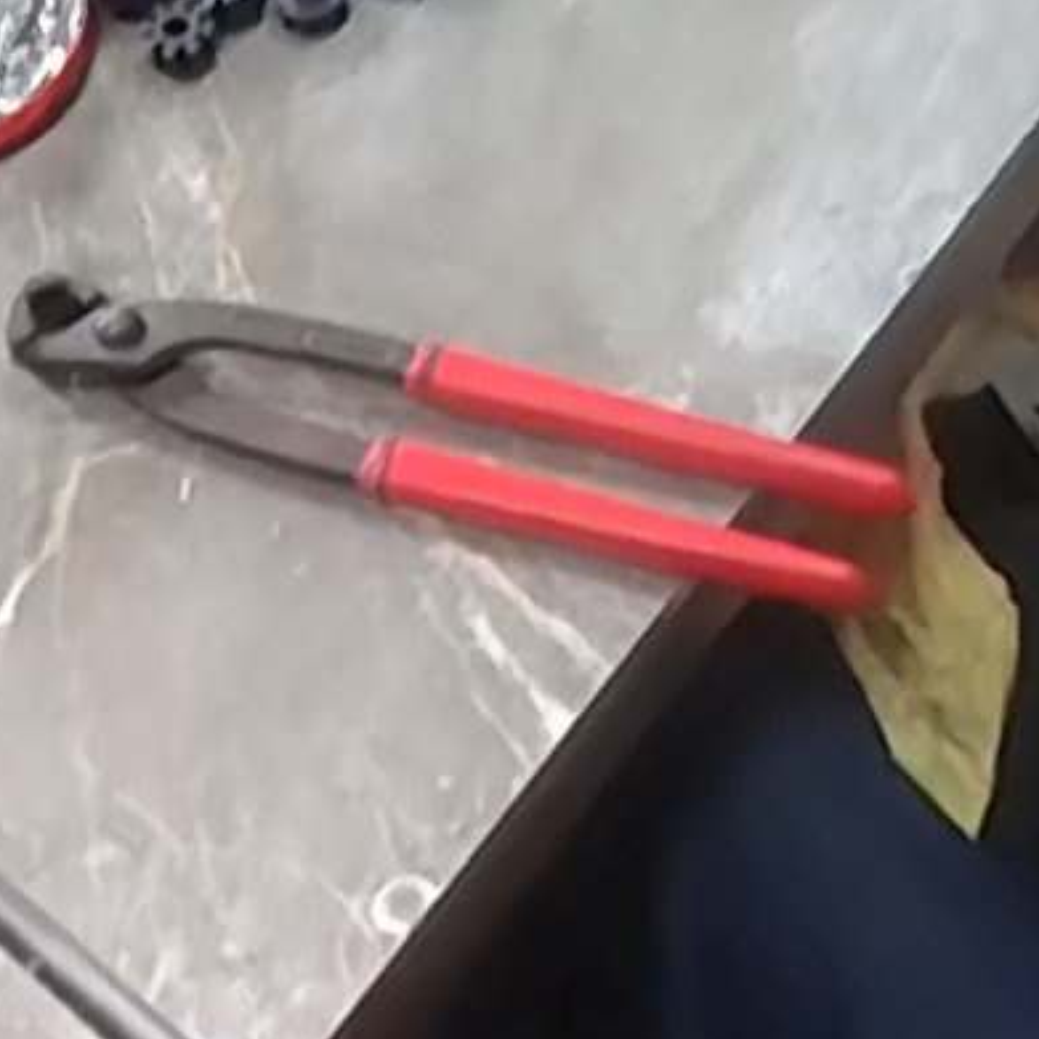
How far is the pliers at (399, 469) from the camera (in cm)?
40.1
